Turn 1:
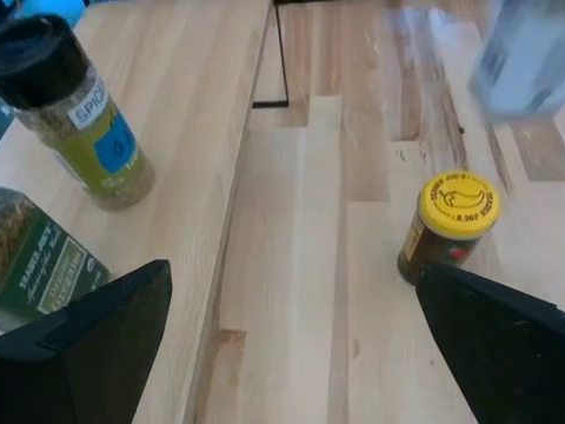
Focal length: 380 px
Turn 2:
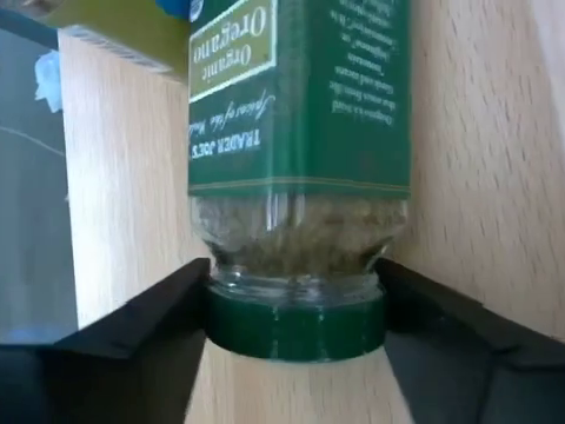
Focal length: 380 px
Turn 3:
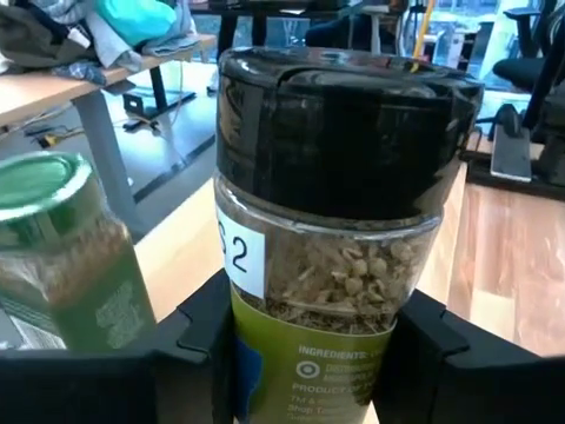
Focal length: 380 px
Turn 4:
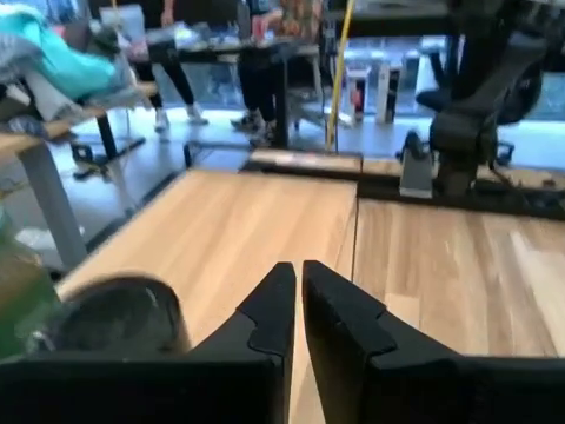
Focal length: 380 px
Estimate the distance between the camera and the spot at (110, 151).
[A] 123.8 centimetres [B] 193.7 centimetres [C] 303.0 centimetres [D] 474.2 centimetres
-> [C] 303.0 centimetres
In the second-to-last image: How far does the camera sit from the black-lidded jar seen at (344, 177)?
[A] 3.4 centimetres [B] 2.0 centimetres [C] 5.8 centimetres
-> [C] 5.8 centimetres
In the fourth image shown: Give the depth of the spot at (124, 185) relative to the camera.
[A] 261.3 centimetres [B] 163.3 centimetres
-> [A] 261.3 centimetres
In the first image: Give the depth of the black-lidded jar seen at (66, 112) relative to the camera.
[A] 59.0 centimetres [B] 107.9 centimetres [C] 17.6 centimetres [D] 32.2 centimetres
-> [C] 17.6 centimetres
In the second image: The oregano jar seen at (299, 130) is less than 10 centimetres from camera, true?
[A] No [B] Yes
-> [B] Yes
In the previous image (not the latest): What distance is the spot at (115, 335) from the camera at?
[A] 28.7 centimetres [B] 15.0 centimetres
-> [B] 15.0 centimetres
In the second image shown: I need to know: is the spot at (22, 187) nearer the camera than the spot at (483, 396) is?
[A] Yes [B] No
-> [B] No
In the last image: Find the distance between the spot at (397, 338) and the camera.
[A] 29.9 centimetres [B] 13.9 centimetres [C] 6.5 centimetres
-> [C] 6.5 centimetres
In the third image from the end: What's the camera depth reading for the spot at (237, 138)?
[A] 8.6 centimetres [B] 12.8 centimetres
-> [A] 8.6 centimetres
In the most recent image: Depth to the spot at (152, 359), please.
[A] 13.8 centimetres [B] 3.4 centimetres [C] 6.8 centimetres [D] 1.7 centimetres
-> [B] 3.4 centimetres
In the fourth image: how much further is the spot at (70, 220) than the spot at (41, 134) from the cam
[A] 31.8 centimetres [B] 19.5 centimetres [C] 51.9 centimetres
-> [C] 51.9 centimetres
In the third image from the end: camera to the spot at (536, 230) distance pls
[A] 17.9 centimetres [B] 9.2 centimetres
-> [B] 9.2 centimetres
